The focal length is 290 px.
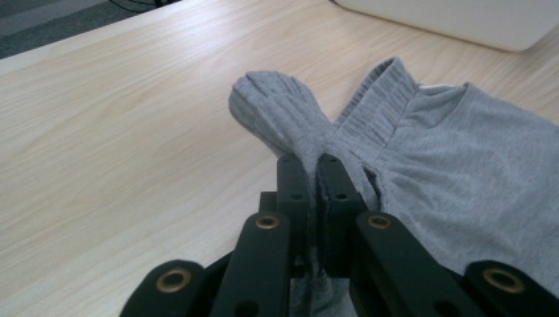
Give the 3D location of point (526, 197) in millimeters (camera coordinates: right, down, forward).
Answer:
(210, 33, 242)

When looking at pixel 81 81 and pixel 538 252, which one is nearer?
pixel 538 252

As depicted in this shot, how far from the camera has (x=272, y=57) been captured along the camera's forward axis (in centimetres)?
31.1

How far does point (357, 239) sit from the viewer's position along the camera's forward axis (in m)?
0.072

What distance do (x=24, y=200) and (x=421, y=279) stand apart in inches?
10.95

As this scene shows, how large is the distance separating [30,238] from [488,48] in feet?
1.657

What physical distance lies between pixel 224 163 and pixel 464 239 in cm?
20.3

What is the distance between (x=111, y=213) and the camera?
0.722 feet

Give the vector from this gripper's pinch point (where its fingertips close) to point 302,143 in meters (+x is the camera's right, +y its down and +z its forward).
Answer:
(0.001, -0.014, 0.016)

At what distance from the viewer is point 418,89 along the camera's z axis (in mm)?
300

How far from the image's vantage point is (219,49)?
1.016 ft

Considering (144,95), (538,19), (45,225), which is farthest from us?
(538,19)

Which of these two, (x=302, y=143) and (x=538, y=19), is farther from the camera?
(x=538, y=19)

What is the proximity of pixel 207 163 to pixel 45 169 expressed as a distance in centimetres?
13.0

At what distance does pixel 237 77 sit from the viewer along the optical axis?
294 mm

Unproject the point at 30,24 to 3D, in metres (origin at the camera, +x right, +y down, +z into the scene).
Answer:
(-1.014, -0.547, 1.160)

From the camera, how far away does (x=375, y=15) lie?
14.02 inches

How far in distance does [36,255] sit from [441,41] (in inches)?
17.89

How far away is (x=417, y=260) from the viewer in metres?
0.059

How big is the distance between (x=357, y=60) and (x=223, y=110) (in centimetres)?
16.4

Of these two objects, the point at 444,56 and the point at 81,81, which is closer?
the point at 81,81

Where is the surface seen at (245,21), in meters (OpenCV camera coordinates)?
(-0.040, -0.160, 0.333)

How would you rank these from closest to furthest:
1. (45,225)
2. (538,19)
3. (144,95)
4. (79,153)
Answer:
(45,225) < (79,153) < (144,95) < (538,19)

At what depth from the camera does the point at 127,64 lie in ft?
0.945

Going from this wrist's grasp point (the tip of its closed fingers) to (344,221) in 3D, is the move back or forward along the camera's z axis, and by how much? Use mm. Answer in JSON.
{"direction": "back", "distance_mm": 33}

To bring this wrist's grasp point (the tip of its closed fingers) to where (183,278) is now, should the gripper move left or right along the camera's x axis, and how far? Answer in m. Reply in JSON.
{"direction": "left", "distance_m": 0.029}

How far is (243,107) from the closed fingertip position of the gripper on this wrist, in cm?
5.7
